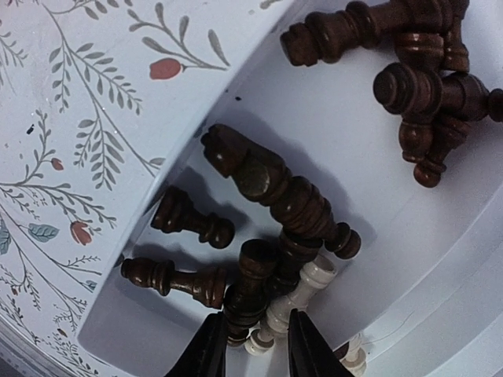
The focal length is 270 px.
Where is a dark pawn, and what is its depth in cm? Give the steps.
Location: (175, 215)
Edge pixels: (159, 204), (231, 240)
Size in pixels = sqrt((231 - 159)^2 + (240 - 204)^2) = 80 px
True size: about 2.8 cm
Distance from the camera = focal length * true size / size in pixels = 270 * 2.8 / 80 = 9.4 cm
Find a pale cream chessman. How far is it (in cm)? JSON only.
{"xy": [318, 272], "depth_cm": 8.7}
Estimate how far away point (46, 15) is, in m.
0.067
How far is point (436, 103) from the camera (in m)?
0.059
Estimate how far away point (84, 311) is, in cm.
12.2
